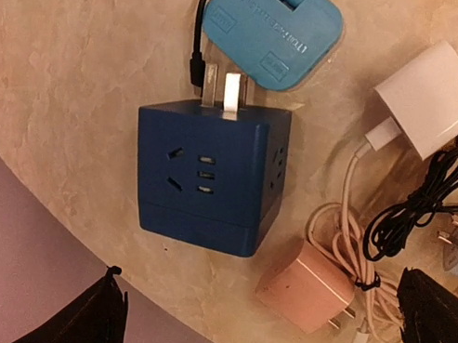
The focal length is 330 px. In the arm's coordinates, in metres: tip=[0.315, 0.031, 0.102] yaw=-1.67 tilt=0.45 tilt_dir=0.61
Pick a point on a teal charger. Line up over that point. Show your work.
Teal charger: pixel (270, 19)
Going straight down, the gripper lands at: (308, 201)
Error right in the image ≈ -0.015 m
Error up in the image ≈ 0.099 m
Image right, in the arm's axes = (cos(yaw), sin(yaw)) = (cos(-1.67), sin(-1.67)) = (-0.099, -0.995)
Image up, in the arm's axes = (-sin(yaw), cos(yaw)) = (0.995, -0.099)
Move = error right · image right + error up · image up = -0.015 · (-0.099, -0.995) + 0.099 · (0.995, -0.099) = (0.100, 0.005) m
Target = tip + move = (0.315, 0.031) + (0.100, 0.005) = (0.415, 0.036) m
Length of the move = √(0.100² + 0.005²) = 0.100 m
Lined up to begin with (within 0.02 m)? 0.100 ≥ 0.02, so no
